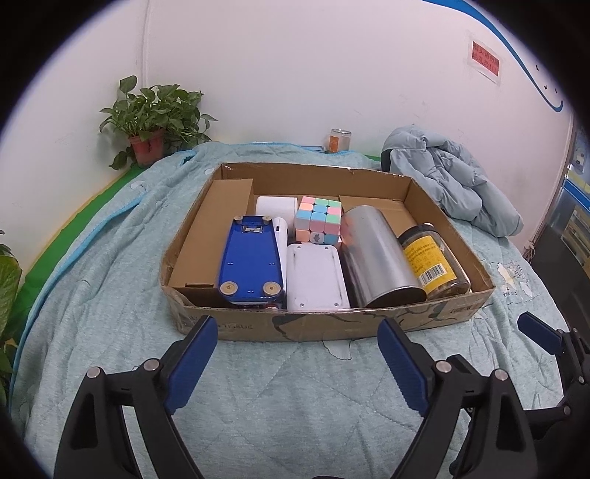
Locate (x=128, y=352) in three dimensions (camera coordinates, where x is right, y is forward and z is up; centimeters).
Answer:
(-20.0, 19.7, -11.6)

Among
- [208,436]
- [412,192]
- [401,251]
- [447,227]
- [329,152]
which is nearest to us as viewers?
[208,436]

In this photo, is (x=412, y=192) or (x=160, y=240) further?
(x=412, y=192)

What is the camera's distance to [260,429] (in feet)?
0.542

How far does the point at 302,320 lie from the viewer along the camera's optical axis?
20.7 centimetres

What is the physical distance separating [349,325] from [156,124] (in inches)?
29.43

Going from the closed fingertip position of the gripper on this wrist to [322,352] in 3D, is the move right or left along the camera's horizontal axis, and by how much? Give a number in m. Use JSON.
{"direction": "right", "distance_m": 0.030}

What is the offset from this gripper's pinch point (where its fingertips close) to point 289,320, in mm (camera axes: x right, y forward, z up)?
(-6, 75, -26)

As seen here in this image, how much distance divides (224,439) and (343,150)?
912 millimetres

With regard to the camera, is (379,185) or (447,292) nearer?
(447,292)

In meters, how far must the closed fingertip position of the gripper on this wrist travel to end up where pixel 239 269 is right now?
0.096

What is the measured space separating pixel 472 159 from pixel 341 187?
463 mm

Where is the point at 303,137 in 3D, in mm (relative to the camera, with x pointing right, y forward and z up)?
(30, 851, 483)

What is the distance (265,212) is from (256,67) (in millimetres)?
759

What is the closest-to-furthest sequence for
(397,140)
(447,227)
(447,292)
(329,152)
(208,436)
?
(208,436), (447,292), (447,227), (397,140), (329,152)

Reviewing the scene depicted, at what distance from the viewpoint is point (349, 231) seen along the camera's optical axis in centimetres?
28.9

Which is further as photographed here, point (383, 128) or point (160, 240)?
point (383, 128)

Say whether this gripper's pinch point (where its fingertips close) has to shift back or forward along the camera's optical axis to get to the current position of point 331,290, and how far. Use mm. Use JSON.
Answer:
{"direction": "forward", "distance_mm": 101}

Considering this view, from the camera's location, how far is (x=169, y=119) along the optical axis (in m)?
0.549

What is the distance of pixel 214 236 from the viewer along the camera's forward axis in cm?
27.0

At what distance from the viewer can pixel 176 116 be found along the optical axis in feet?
1.984

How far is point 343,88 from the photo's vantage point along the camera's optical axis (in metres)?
0.712

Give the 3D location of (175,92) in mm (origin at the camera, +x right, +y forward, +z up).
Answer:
(-424, 560, 569)

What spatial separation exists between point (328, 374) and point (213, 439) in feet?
0.451

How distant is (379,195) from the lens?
0.491m

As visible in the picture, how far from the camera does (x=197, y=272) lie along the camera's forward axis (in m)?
0.225

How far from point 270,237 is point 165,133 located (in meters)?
0.750
